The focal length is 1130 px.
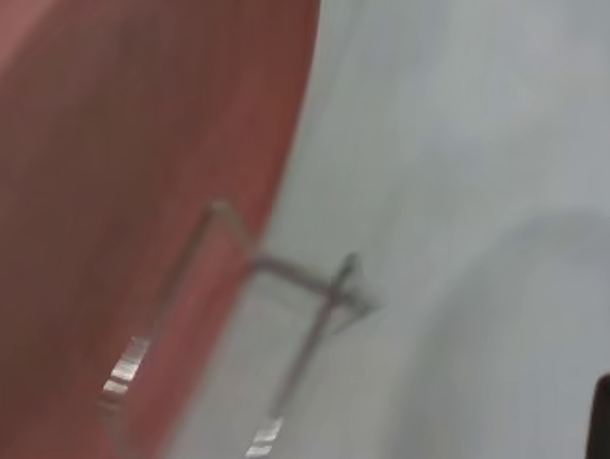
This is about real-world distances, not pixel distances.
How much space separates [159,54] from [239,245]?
0.094 meters

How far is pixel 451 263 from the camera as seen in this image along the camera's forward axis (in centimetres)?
37.3

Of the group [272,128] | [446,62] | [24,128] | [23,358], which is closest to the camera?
[24,128]

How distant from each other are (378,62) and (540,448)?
5.51 inches

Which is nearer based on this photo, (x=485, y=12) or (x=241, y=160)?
(x=241, y=160)

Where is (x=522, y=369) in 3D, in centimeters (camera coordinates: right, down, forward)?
(6.9, 4.4, 36.3)

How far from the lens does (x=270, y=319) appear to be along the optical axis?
14.48 inches

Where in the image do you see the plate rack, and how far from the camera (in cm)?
[267,435], 35.8 cm

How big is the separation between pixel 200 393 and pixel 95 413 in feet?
0.151

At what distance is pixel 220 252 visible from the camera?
1.147ft

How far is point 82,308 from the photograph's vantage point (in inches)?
11.75

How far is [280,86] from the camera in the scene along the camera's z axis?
1.071ft

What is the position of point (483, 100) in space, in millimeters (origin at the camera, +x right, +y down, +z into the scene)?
(61, -44, 388)

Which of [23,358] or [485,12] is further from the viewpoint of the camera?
[485,12]

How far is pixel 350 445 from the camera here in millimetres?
357

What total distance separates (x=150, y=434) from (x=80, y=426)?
0.036 meters

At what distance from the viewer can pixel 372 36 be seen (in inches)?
15.56

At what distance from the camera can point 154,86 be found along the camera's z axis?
281 millimetres
